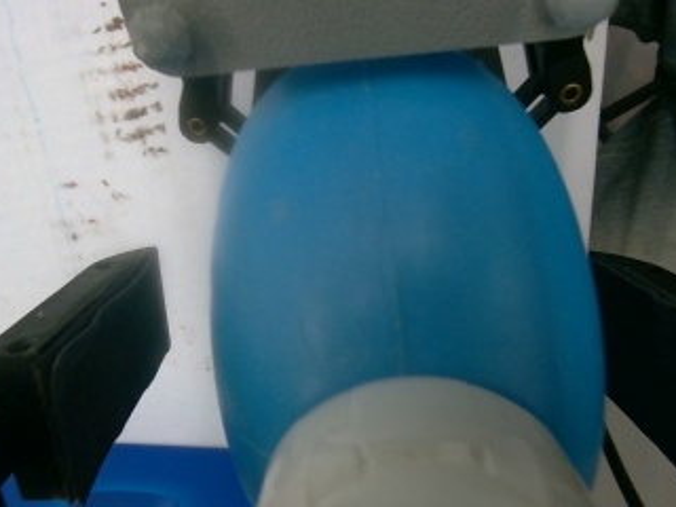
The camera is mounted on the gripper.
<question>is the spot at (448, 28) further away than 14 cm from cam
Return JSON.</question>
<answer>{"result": false}</answer>
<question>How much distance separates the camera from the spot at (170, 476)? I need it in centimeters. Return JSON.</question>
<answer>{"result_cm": 28.6}</answer>
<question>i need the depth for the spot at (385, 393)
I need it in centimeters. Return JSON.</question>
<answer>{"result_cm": 6.1}</answer>
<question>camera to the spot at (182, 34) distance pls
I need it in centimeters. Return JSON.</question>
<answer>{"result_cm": 7.1}</answer>
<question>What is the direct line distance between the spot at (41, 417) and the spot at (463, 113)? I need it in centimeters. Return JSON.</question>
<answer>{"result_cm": 7.8}</answer>
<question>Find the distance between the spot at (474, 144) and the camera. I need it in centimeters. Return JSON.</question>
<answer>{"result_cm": 7.2}</answer>
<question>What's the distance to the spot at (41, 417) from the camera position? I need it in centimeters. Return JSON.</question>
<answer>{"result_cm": 6.4}</answer>
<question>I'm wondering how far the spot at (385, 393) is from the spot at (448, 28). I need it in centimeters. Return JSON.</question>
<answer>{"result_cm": 5.4}</answer>
